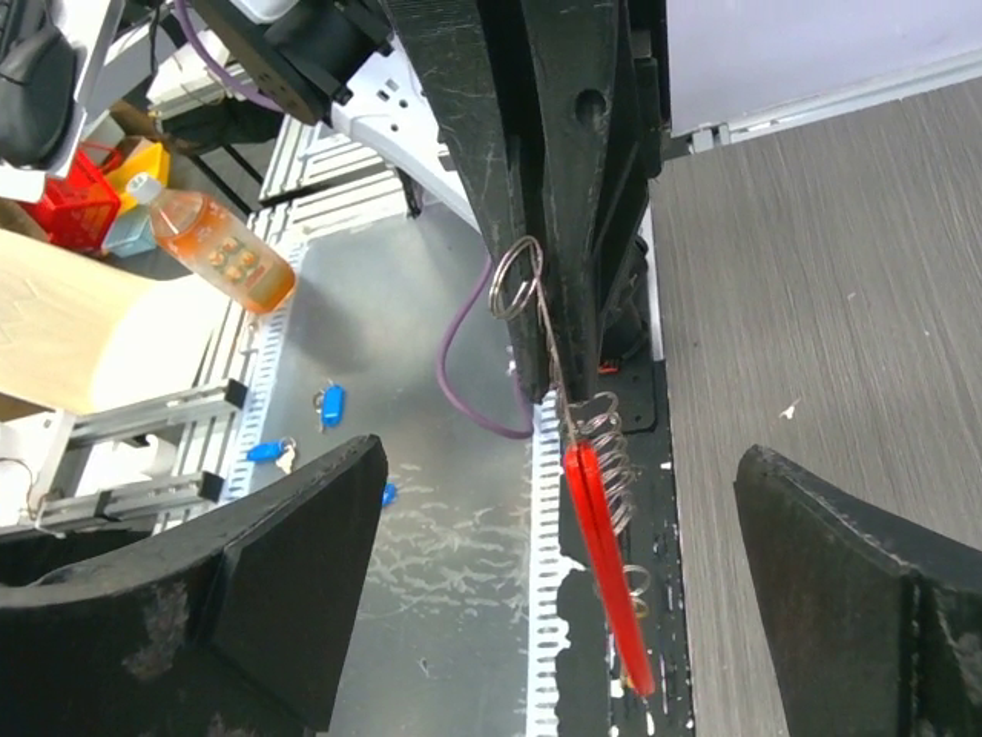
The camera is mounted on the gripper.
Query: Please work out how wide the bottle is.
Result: My estimate is 7.7 cm.
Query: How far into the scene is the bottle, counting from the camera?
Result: 72.4 cm, roughly.
